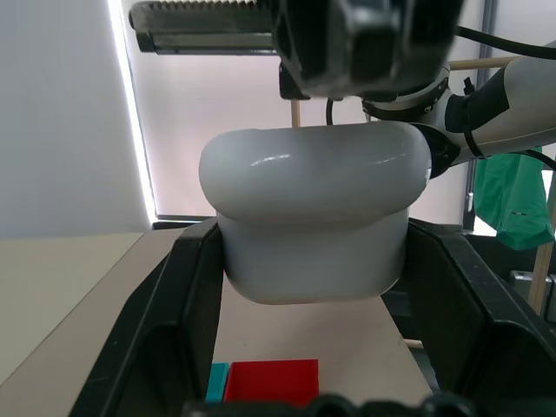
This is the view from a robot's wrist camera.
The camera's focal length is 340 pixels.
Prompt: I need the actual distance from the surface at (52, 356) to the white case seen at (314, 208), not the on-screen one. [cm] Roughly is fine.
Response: 41 centimeters.

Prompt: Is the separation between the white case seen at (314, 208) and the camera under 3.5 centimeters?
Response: No.

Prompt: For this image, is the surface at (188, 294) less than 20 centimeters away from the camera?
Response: Yes.

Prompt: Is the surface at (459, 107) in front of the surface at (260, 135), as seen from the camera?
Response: No.

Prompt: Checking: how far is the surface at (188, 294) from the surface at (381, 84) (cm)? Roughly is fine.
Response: 5 centimeters.

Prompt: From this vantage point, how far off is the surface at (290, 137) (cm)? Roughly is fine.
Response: 8 centimeters.

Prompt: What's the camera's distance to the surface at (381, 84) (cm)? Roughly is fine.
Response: 6 centimeters.

